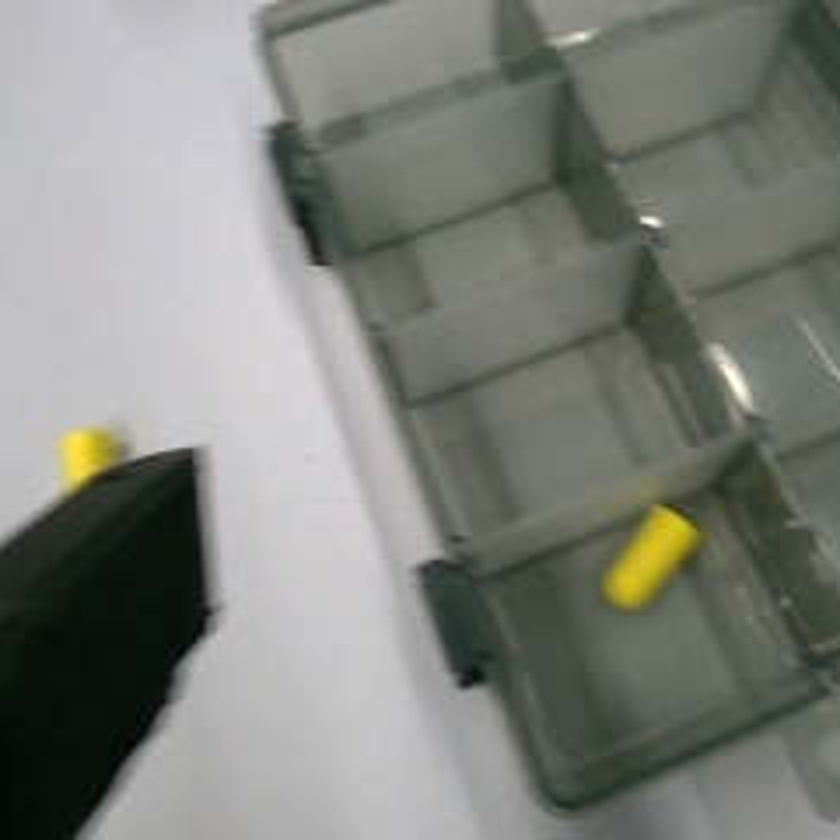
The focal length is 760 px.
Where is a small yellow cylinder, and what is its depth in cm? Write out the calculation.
Pixel: (652, 558)
Edge pixels: (616, 603), (681, 517)
Size in the image = sqrt((681 - 616)^2 + (603 - 517)^2) = 108 px
Real size ≈ 2.4 cm
Distance from the camera = focal length * real size / size in the image = 760 * 2.4 / 108 = 16.9 cm
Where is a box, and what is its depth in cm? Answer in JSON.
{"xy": [516, 316], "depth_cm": 17.4}
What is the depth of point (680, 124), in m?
0.212
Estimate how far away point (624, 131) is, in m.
0.207
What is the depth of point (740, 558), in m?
0.180
